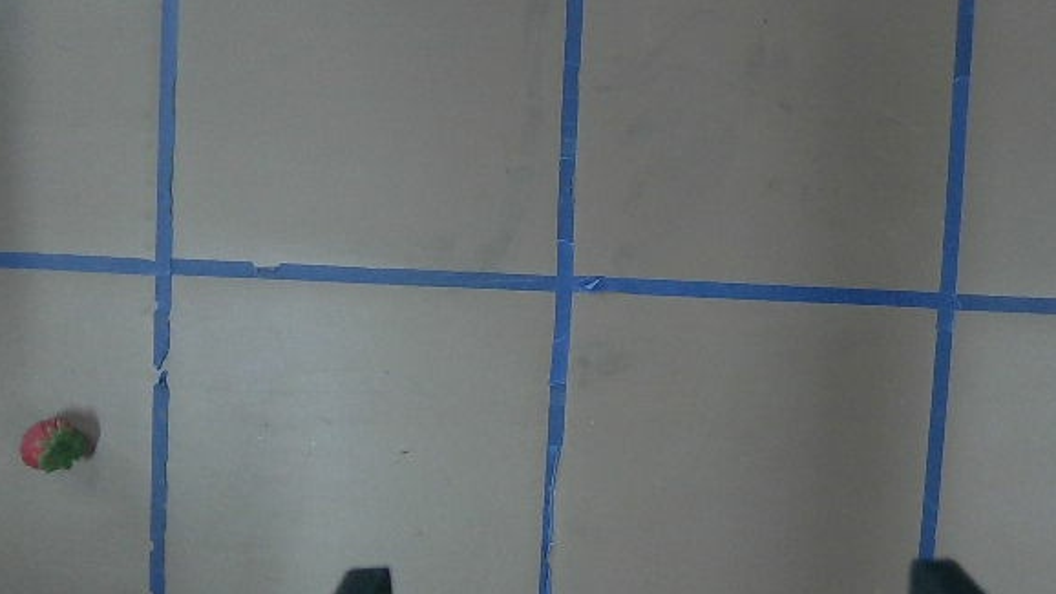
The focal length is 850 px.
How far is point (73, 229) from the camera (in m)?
0.513
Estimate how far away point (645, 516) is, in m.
0.530
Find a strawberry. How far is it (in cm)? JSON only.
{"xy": [53, 445], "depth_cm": 49.8}
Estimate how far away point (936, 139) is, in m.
0.518
